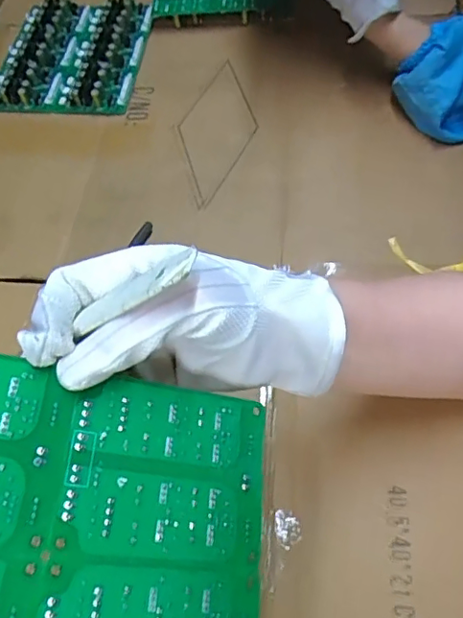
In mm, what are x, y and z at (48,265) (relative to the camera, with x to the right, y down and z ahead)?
(-177, -43, 517)

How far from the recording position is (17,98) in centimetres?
60.5

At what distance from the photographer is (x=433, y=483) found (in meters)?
0.392

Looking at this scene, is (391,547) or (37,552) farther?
(391,547)

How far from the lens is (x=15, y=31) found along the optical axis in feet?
2.280

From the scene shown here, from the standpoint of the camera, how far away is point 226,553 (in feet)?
0.753

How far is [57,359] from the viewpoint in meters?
0.224

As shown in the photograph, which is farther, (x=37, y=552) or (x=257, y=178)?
(x=257, y=178)

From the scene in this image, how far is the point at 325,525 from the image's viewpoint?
1.256 ft

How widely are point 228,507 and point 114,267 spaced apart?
0.119 metres

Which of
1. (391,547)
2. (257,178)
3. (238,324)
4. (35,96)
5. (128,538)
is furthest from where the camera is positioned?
(35,96)

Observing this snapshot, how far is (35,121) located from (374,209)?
1.269ft

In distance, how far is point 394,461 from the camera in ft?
1.307

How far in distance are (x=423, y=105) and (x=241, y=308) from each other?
0.396 meters

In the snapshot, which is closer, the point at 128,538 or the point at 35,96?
the point at 128,538

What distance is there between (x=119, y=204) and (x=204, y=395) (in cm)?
34.5

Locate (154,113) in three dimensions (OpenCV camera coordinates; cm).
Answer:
(-8.8, -22.3, 60.3)

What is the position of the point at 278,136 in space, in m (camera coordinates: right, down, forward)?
(0.050, -0.185, 0.567)

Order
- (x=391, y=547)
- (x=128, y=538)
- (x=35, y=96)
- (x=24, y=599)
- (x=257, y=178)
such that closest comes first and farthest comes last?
(x=24, y=599) < (x=128, y=538) < (x=391, y=547) < (x=257, y=178) < (x=35, y=96)

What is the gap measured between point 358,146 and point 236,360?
1.242 feet

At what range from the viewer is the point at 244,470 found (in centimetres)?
24.7

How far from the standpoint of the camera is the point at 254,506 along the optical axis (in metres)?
0.242

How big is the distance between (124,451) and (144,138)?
434 millimetres
